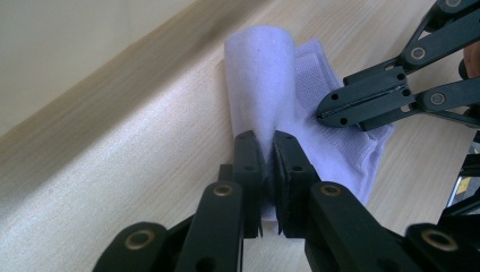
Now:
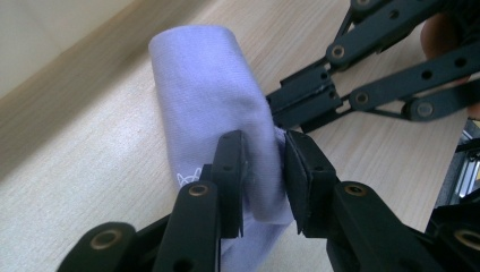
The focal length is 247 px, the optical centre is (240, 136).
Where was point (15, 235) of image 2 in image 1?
[77, 220]
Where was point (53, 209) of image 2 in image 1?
[112, 197]
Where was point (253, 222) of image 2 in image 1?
hidden
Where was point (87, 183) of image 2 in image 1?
[143, 174]
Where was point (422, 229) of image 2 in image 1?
hidden
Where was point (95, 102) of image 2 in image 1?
[152, 96]
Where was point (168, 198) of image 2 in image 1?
hidden
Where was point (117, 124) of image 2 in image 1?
[171, 118]
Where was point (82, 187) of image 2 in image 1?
[138, 178]
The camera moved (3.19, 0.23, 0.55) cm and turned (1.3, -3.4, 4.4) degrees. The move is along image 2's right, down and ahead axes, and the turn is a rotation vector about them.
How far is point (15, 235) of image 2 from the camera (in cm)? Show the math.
In image 1: (77, 220)
Lens distortion: small
With the camera's turn undone = (77, 220) rotated by (-1.3, 3.4, -4.4) degrees = (103, 235)
Shift in x = 103 - 15 = 88 px
Pixels from centre = 103 - 240 = -137 px
Depth = (focal length · move right - pixels from centre · move ahead) / shift = (247 · 3.19 - (-137) · 0.55) / 88 = (787.93 - (-75.35)) / 88 = 863.28 / 88 = 9.8 cm
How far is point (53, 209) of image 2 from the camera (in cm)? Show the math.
In image 1: (112, 197)
Lens distortion: small
With the camera's turn undone = (112, 197) rotated by (-1.3, 3.4, -4.4) degrees = (134, 210)
Shift in x = 134 - 53 = 81 px
Pixels from centre = 134 - 240 = -106 px
Depth = (focal length · move right - pixels from centre · move ahead) / shift = (247 · 3.19 - (-106) · 0.55) / 81 = (787.93 - (-58.3)) / 81 = 846.23 / 81 = 10.4 cm
